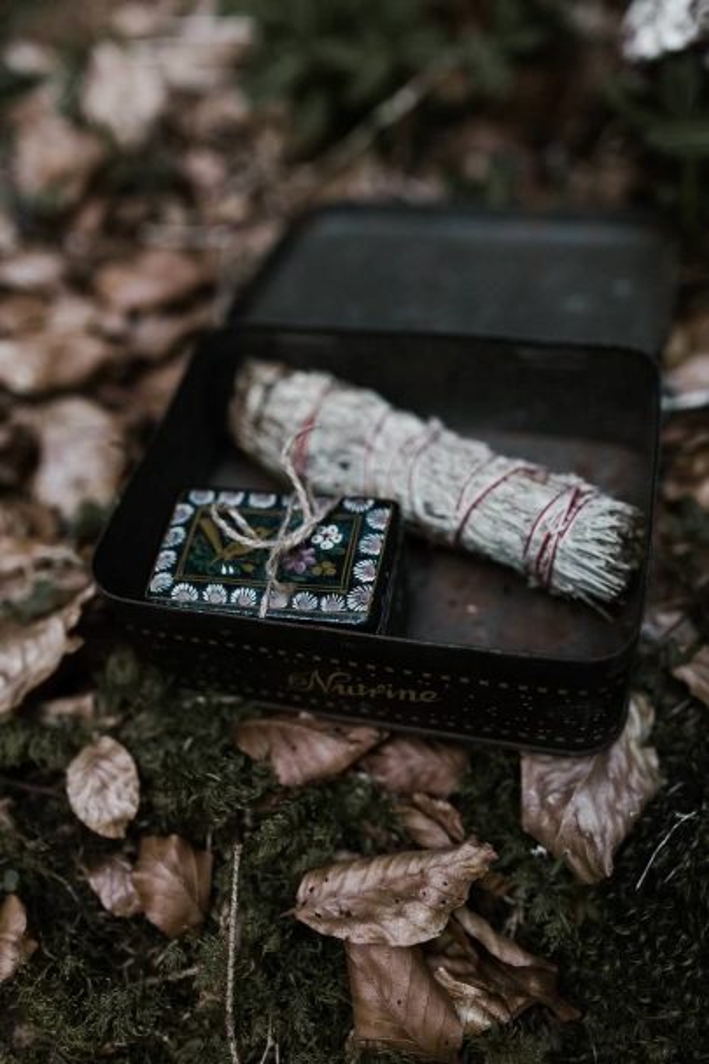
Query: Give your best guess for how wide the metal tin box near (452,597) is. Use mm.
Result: 211 millimeters
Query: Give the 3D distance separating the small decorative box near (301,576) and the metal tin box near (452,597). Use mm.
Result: 82 millimeters
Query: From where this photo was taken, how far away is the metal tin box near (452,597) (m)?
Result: 0.62 meters
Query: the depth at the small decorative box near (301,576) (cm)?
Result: 56 centimeters
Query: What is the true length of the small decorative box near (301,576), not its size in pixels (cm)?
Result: 9 centimeters
